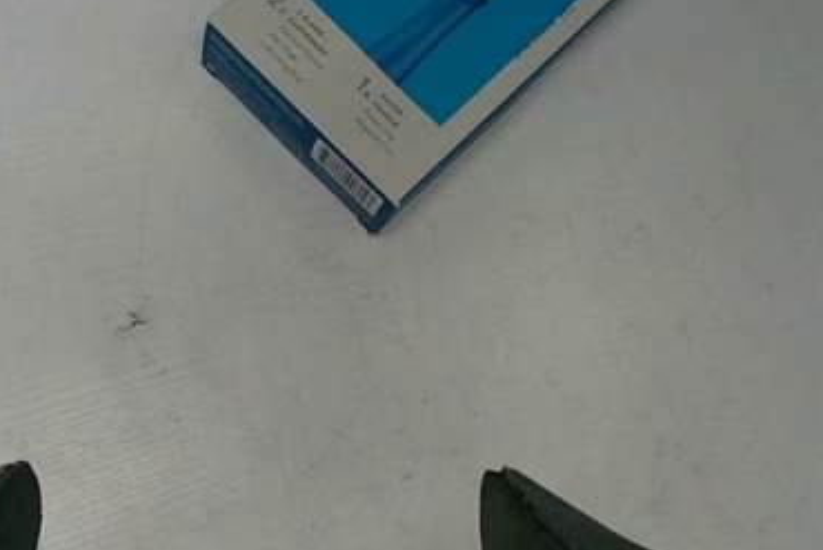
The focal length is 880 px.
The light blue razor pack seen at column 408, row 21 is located 28.9 centimetres from the end effector's fingertips.
